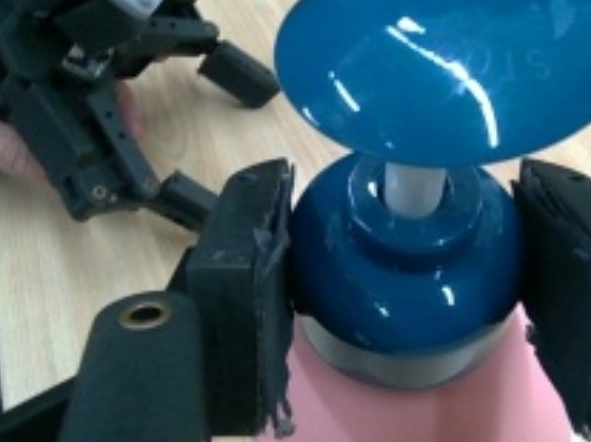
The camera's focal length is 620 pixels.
### The point at <75, 149> and the point at <169, 238>: which one is nearer to the camera?
The point at <75, 149> is in front.

### Who is nearer to the camera, the point at <226, 152> or the point at <7, 109>?
That would be the point at <7, 109>.

### The point at <75, 149> to the point at <221, 124>, how far, in inches?
About 4.4 in, straight-line.

### Give the depth of the point at <446, 312> relative to the camera. I need it in inches.
The point at <446, 312> sits about 3.0 in away.

